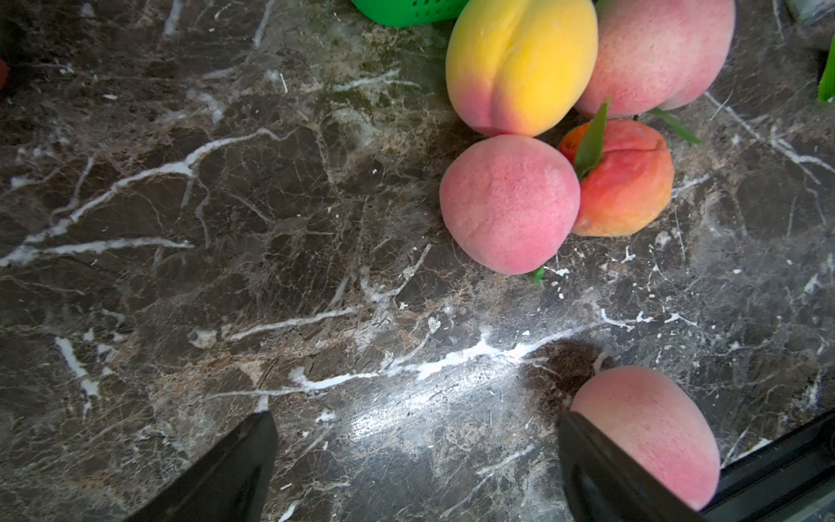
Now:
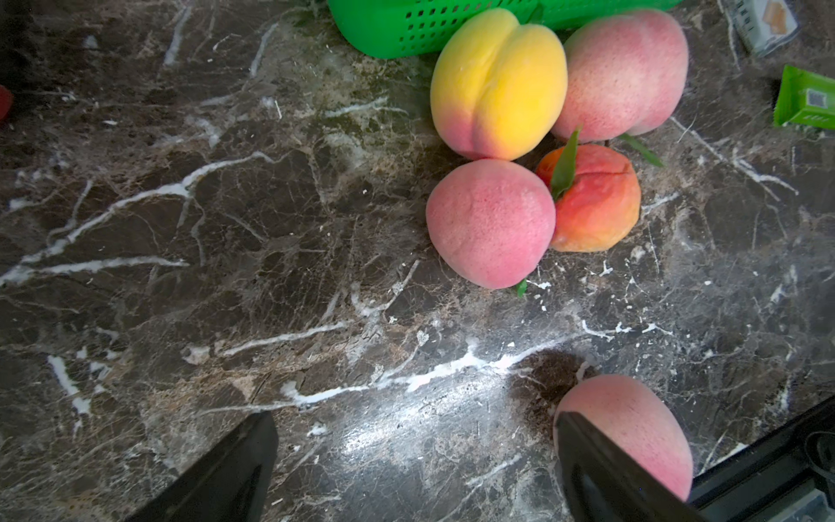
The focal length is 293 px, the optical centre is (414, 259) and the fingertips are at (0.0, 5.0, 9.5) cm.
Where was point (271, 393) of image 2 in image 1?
[279, 378]
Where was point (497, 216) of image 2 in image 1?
[518, 196]
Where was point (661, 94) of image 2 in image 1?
[701, 62]
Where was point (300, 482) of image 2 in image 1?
[309, 467]
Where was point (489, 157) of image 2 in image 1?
[509, 133]
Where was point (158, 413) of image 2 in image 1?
[166, 396]
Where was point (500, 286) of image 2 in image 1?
[518, 271]
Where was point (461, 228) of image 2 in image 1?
[478, 209]
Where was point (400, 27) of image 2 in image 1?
out of view
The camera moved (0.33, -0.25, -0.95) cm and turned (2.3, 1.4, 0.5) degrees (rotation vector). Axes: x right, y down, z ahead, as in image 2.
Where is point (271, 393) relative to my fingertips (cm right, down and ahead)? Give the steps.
Match in image 1: (279, 378)
Lens distortion: small
Without the rotation = (279, 378) rotated by (-2.3, -1.4, -0.5) degrees = (269, 395)
Shift in x = 269 - 271 = -2 px, too small to triangulate
Estimated depth ~ 19.9 cm
Right of the camera ~ -9.7 cm
Down from the camera ~ 8.5 cm
From the fingertips = (right, down, depth) - fingertips = (-9.7, 8.5, 19.9) - (0.0, 5.0, 9.5) = (-9.7, 3.5, 10.4) cm
Between the fingers? no
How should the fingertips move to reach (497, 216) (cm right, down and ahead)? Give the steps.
Match in image 1: (518, 196)
Lens distortion: small
Without the rotation = (518, 196) rotated by (-2.3, -1.4, -0.5) degrees = (509, 208)
Shift in x = 509 - 497 = 12 px
Pixels from centre = 509 - 414 = 95 px
Depth = (focal length * move right - pixels from centre * move ahead) / shift = (293 * 0.33 - 95 * (-0.95)) / 12 = (96.69 - (-90.25)) / 12 = 186.94 / 12 = 15.6 cm
Right of the camera ~ 4.4 cm
Down from the camera ~ -2.1 cm
From the fingertips = (right, down, depth) - fingertips = (4.4, -2.1, 15.6) - (0.0, 5.0, 9.5) = (4.4, -7.1, 6.1) cm
Between the fingers? no
